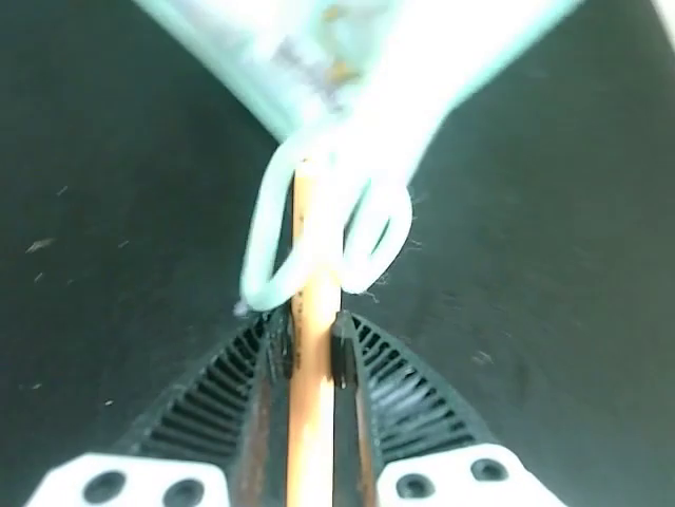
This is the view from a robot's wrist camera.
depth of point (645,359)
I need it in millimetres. It's roughly 284 mm from the lens.
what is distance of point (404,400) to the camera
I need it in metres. Somewhere near 0.099 m.
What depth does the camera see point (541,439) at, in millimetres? The depth is 241 mm.
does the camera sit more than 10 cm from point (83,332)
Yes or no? yes
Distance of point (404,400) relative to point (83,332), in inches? Roughly 5.0 in in a straight line.
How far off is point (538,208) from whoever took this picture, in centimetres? That's 27.6 cm.
